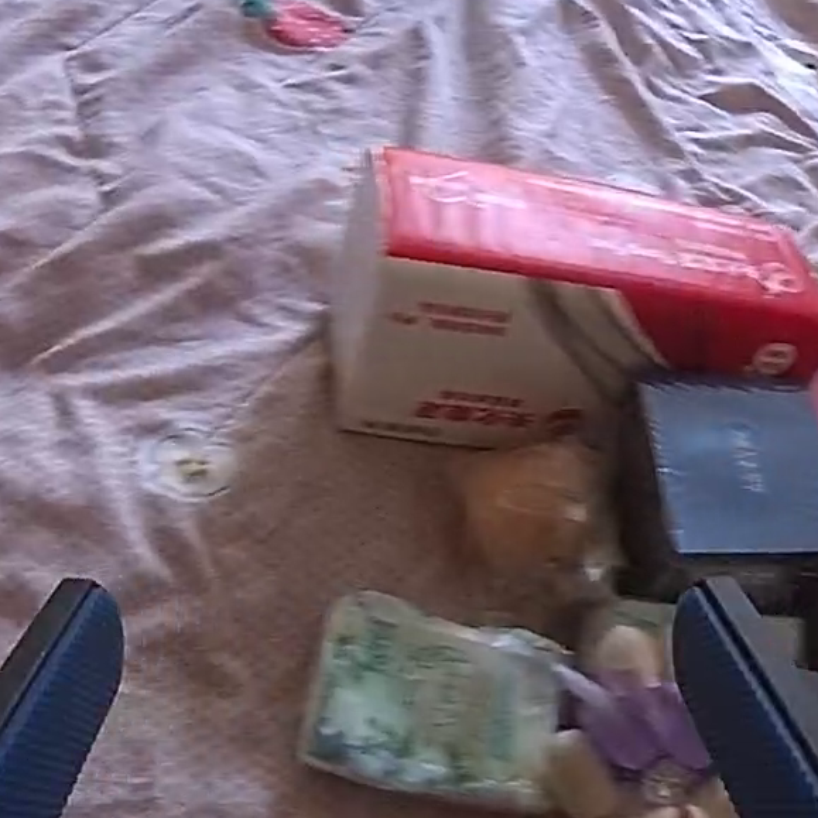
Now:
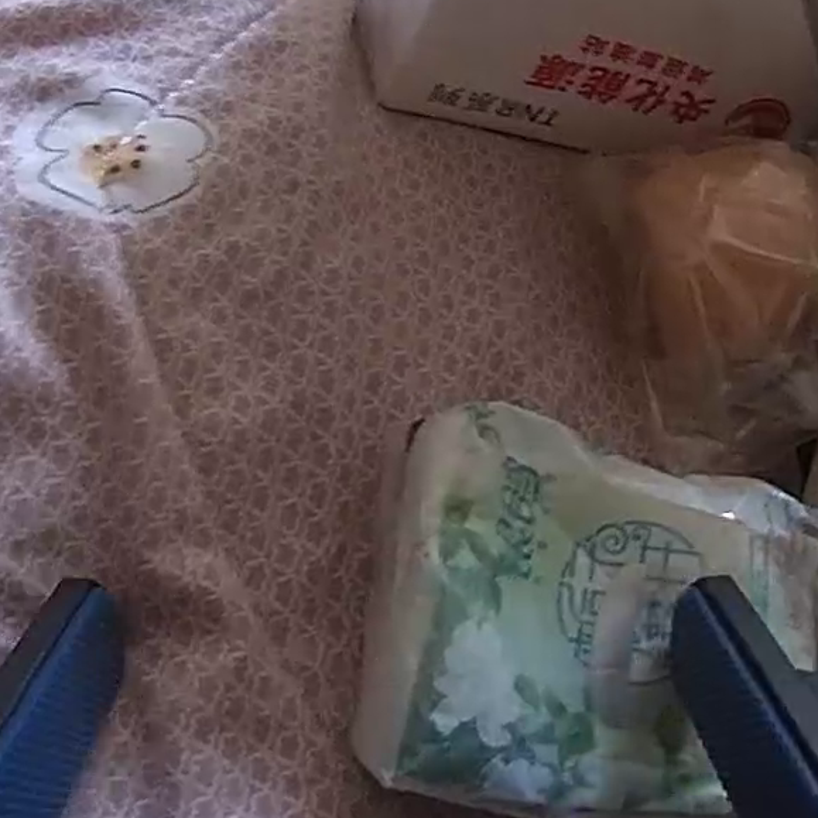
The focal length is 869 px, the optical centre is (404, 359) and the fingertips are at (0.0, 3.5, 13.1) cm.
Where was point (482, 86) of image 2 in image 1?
[390, 419]
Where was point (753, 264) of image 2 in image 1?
[516, 518]
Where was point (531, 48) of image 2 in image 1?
[413, 399]
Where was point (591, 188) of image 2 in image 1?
[450, 474]
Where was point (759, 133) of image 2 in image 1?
[559, 431]
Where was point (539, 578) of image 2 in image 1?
[387, 673]
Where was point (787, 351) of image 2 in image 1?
[550, 562]
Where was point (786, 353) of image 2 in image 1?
[550, 563]
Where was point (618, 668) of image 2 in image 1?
[428, 718]
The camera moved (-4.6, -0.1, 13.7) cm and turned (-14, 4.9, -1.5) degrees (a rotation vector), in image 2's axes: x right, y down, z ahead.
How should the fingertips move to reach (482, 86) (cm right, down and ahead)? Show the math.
Match in image 1: (390, 419)
Lens distortion: small
Corrected for the turn = (390, 419) rotated by (14, -4.9, 1.5) degrees = (316, 203)
Disparity in x = 316 - 482 = -166 px
Pixels from centre = 316 - 404 = -88 px
Depth = (focal length · move right - pixels from centre · move ahead) / disparity = (869 · (-4.6) - (-88) · 13.7) / (-166) = (-3997.4 - (-1205.6)) / (-166) = -2791.8 / (-166) = 16.8 cm
Right of the camera ≈ 1.6 cm
Down from the camera ≈ -5.5 cm
Offset = (right, down, depth) - fingertips = (1.6, -5.5, 16.8) - (0.0, 3.5, 13.1) = (1.6, -9.0, 3.7) cm
Would closing now pinch that exact spot? no
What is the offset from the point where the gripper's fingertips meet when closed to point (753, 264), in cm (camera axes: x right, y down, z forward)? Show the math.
Match in image 1: (516, 518)
Lens distortion: large, but it has little effect on this depth
Corrected for the turn = (516, 518) rotated by (14, -4.9, 1.5) degrees = (438, 305)
Disparity in x = 438 - 753 = -315 px
Pixels from centre = 438 - 404 = 34 px
Depth = (focal length · move right - pixels from centre · move ahead) / disparity = (869 · (-4.6) - 34 · 13.7) / (-315) = (-3997.4 - 465.8) / (-315) = -4463.2 / (-315) = 14.2 cm
Right of the camera ≈ 6.1 cm
Down from the camera ≈ -1.6 cm
Offset = (right, down, depth) - fingertips = (6.1, -1.6, 14.2) - (0.0, 3.5, 13.1) = (6.1, -5.1, 1.1) cm
Would closing now pinch that exact spot? no
